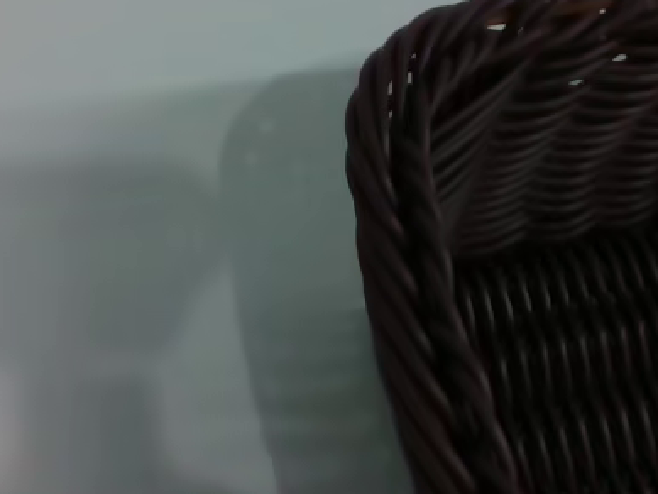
Input: How much is the distance from point (652, 315) to point (288, 46), in metres? Roughly is fine.
Output: approx. 0.15 m
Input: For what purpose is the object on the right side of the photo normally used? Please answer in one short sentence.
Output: It is normally used for holding or carrying items.
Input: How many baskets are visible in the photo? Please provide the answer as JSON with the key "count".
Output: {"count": 1}
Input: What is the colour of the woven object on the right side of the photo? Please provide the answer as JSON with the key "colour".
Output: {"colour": "dark brown"}
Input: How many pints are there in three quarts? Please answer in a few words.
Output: Six pints.
